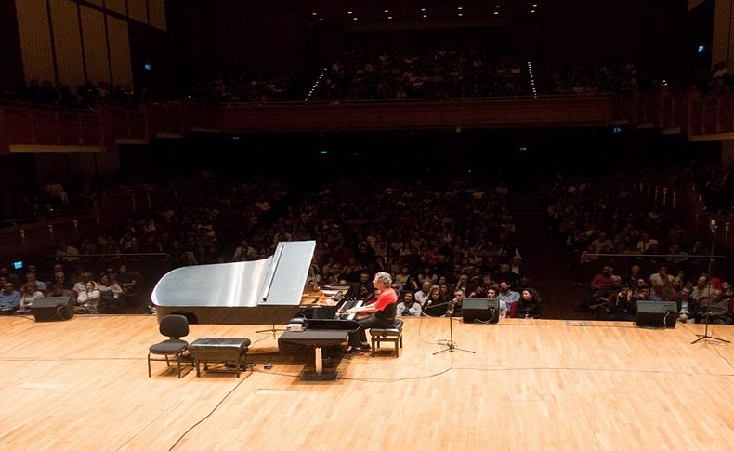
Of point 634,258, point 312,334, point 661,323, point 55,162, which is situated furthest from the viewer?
point 55,162

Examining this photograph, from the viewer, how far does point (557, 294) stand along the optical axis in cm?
1209

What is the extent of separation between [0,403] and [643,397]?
626 centimetres

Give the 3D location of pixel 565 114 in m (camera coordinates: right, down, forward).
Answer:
(5.28, -2.94, 17.34)

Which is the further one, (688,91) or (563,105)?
(563,105)

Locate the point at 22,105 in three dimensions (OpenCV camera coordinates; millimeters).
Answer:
(-6367, -2217, 12055)

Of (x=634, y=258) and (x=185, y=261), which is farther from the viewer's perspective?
(x=185, y=261)

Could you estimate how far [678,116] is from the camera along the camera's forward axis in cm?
1355

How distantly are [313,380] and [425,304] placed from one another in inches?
116

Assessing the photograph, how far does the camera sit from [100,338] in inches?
336

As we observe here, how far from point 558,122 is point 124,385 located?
1377cm

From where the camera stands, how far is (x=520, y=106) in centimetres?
1741

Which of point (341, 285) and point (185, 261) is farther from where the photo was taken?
point (185, 261)

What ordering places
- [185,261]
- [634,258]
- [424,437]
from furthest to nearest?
[185,261] → [634,258] → [424,437]

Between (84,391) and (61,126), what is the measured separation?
7962mm

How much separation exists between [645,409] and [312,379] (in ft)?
10.6

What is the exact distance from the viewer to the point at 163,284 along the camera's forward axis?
7.71 meters

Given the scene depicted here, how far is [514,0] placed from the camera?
1933cm

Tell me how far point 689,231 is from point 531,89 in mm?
7379

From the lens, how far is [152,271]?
1139 cm

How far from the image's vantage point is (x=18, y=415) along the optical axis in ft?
20.2

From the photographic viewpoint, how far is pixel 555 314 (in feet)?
35.2

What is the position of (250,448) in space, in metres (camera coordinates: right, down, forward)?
(-0.97, 1.85, 5.39)
